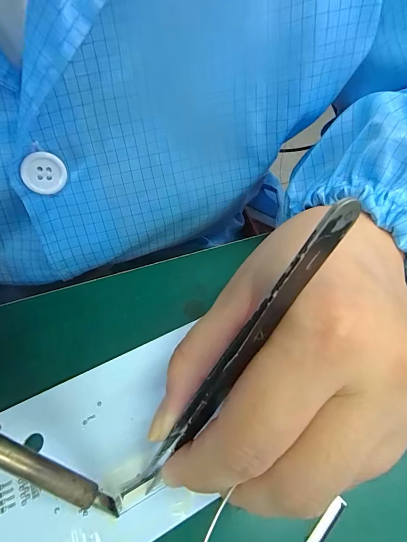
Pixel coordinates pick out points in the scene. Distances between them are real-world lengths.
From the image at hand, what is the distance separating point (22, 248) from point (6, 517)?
4.88 inches

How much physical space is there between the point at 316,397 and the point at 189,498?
0.083 m

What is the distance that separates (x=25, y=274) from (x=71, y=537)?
0.430 ft

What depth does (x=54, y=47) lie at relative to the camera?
117mm

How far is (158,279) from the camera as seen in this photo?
189 mm

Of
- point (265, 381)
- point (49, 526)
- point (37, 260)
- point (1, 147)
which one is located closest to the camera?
point (265, 381)

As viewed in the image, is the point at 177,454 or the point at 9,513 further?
the point at 9,513

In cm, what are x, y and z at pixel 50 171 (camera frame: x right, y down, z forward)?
(-7.5, -4.9, 15.5)

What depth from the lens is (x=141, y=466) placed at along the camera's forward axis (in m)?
0.134

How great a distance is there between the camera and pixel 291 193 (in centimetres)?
16.8

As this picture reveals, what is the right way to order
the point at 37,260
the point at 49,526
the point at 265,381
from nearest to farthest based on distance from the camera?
the point at 265,381 < the point at 49,526 < the point at 37,260

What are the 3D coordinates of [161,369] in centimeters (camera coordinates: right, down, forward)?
(-2.0, 4.8, 15.4)

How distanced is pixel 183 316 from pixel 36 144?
112mm

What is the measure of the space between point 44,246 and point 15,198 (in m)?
0.032

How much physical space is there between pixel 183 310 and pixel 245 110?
0.358 feet

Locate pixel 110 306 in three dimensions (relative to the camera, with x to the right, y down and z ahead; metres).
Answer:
(-0.052, 0.020, 0.178)

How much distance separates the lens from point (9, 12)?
0.425 feet

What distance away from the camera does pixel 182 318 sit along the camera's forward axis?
174 mm

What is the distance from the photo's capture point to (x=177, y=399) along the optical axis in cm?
11.0

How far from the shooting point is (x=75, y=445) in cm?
13.8

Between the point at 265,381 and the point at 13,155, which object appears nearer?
the point at 265,381

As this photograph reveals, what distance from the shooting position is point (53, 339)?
0.534ft
